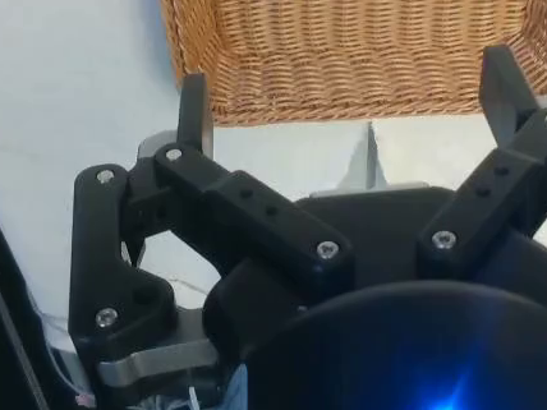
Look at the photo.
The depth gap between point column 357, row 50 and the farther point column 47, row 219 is seventeen centimetres.
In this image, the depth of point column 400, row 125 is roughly sixty-nine centimetres.
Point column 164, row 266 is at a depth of eighty-five centimetres.
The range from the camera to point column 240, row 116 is sixty-one centimetres.
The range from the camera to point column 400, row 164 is seventy-two centimetres.
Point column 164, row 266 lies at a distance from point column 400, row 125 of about thirty-one centimetres.
